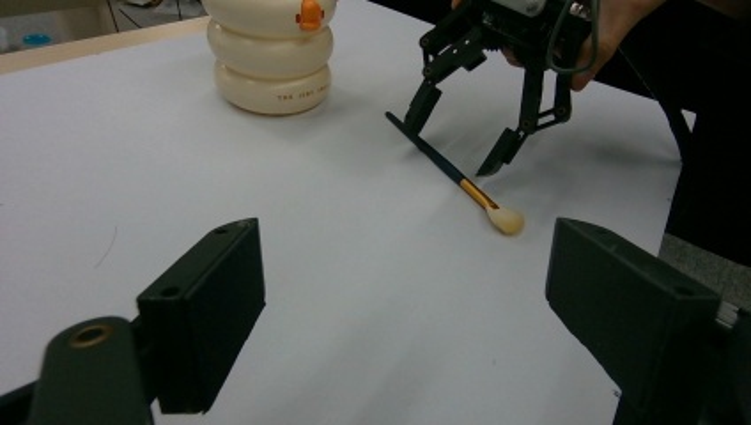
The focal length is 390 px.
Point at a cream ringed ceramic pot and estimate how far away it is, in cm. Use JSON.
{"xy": [270, 54], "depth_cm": 28.9}
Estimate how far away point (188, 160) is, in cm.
27.8
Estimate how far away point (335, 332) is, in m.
0.195
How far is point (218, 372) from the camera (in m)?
0.077
